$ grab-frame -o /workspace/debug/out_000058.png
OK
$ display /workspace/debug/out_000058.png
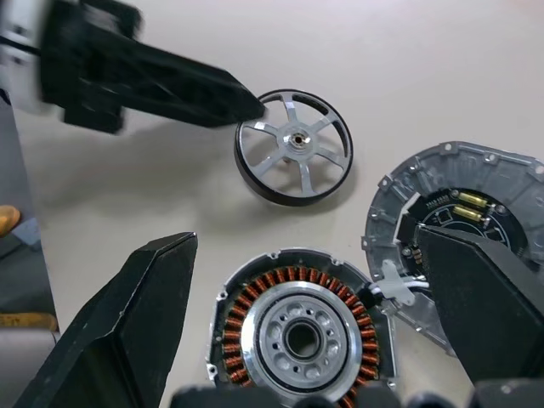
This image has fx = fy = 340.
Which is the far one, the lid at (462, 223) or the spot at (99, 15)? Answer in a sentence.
As for the lid at (462, 223) and the spot at (99, 15), the farther away is the spot at (99, 15).
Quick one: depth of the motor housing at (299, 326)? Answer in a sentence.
The motor housing at (299, 326) is at a depth of 6.6 in.
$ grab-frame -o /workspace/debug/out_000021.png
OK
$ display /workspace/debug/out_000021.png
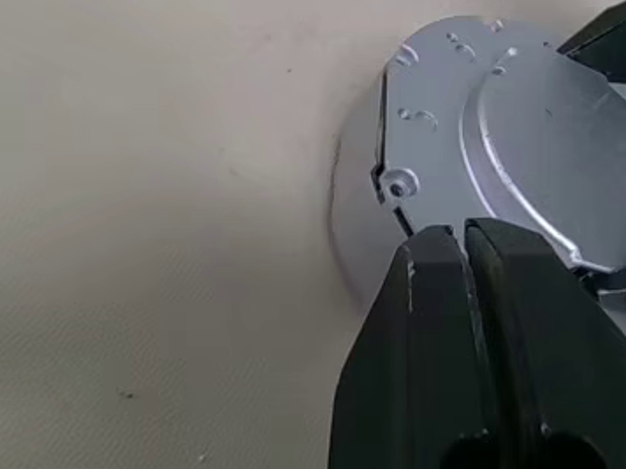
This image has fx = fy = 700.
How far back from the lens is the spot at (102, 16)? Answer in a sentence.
From the lens, the spot at (102, 16) is about 6.0 in away.
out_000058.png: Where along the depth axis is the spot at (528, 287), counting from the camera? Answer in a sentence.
In camera coordinates, the spot at (528, 287) has a depth of 2.6 in.
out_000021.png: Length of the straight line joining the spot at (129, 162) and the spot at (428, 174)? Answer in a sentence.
Measured in 3D, the distance from the spot at (129, 162) to the spot at (428, 174) is 2.3 in.
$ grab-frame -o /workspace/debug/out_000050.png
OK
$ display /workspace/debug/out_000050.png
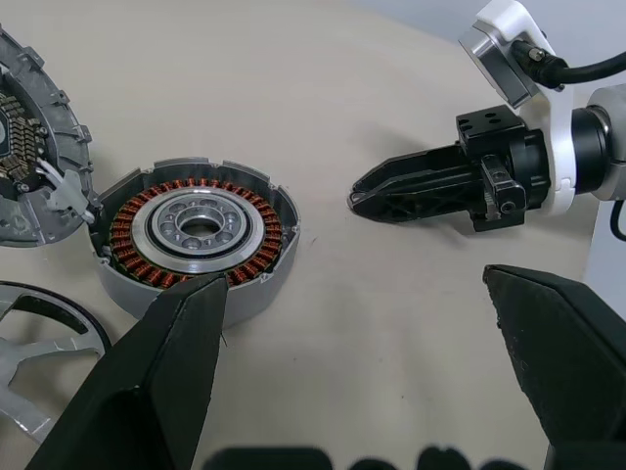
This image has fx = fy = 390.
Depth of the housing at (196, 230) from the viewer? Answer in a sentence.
From where the picture was taken, the housing at (196, 230) is about 6.8 in away.
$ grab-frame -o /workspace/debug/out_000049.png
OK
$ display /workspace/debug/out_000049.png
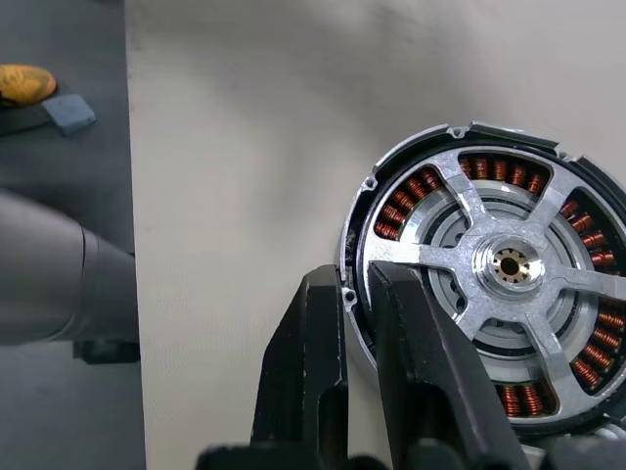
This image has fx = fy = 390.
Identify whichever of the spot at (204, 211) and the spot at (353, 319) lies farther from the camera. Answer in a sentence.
Between the spot at (353, 319) and the spot at (204, 211), the one that lies farther from the camera is the spot at (204, 211).
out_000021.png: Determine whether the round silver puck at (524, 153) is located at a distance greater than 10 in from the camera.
No.
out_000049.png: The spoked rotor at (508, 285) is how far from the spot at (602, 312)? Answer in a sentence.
The Euclidean distance from the spot at (602, 312) to the spoked rotor at (508, 285) measures 1.2 in.
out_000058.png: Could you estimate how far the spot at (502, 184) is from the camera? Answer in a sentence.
The distance from the camera to the spot at (502, 184) comes out to 4.9 in.
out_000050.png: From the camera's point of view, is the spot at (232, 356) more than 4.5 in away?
Yes.
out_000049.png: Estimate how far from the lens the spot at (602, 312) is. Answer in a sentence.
Relative to the camera, the spot at (602, 312) sits at a depth of 4.2 in.
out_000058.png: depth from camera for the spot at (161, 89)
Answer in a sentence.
In camera coordinates, the spot at (161, 89) has a depth of 6.5 in.
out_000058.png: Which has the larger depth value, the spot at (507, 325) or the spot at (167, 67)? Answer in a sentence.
When the spot at (507, 325) and the spot at (167, 67) are compared by camera distance, the farther is the spot at (167, 67).
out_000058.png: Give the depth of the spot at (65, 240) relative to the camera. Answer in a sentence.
Relative to the camera, the spot at (65, 240) sits at a depth of 8.1 in.
